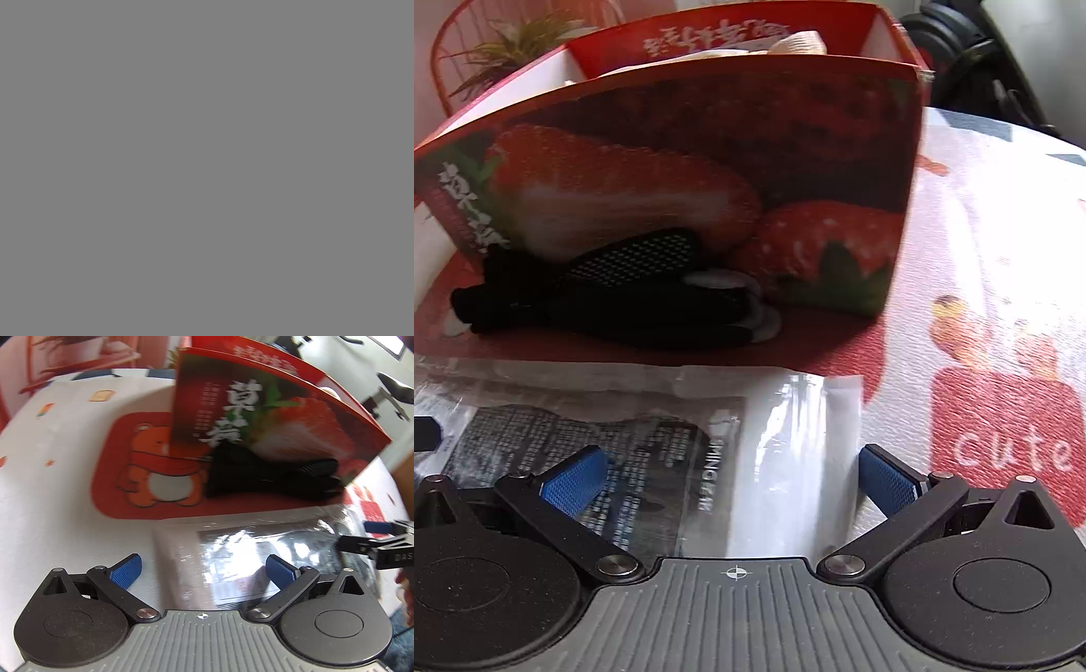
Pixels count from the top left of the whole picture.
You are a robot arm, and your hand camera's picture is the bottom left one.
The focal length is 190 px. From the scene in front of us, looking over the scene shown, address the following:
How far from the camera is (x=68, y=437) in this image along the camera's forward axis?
20.8 cm

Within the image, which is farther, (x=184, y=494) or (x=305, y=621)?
(x=184, y=494)

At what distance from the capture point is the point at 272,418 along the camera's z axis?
6.67 inches

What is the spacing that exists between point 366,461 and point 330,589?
26.8 centimetres

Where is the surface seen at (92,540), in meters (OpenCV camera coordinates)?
(-0.101, 0.027, 0.155)

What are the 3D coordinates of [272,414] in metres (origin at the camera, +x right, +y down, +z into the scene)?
(0.067, -0.095, 0.164)

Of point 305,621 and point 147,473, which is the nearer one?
point 305,621

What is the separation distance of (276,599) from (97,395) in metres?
0.39

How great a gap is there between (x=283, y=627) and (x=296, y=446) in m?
0.20

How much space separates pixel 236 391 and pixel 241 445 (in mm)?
67

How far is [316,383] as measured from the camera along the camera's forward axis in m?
0.30

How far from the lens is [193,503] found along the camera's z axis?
0.642ft

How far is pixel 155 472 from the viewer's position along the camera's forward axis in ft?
0.68

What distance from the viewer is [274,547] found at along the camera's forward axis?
0.18 metres

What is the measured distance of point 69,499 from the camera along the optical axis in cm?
16.7

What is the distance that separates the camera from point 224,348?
260 mm

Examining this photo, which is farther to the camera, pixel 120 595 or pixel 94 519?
pixel 94 519
